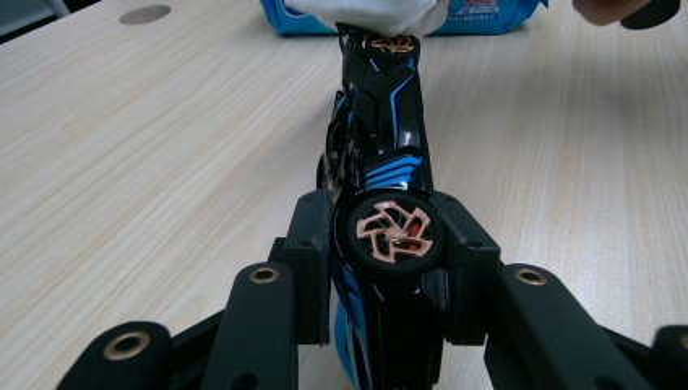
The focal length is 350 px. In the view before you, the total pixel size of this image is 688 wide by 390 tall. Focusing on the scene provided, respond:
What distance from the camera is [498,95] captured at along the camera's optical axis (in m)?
0.22

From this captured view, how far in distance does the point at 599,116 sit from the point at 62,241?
29.0 centimetres

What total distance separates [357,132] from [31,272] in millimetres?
161

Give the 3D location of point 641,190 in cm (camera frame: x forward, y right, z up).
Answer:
(16.2, 13.9, 0.2)

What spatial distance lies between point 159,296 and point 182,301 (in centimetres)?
1.1

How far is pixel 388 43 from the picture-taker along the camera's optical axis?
0.408 feet

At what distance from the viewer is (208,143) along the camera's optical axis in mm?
206

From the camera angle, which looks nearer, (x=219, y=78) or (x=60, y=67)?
(x=219, y=78)

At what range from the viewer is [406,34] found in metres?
0.13

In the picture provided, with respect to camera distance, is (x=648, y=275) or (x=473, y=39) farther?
(x=473, y=39)

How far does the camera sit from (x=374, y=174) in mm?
87

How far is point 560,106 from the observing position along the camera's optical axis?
0.683 feet

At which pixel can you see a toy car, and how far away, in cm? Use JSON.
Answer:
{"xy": [387, 147], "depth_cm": 9.3}

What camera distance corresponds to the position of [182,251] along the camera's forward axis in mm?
157

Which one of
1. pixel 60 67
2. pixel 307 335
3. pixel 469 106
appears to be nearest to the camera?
pixel 307 335

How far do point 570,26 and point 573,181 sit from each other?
0.18m

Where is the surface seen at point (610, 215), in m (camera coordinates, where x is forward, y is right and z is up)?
(0.154, 0.119, -0.009)

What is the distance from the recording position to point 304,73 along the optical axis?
25.2 cm
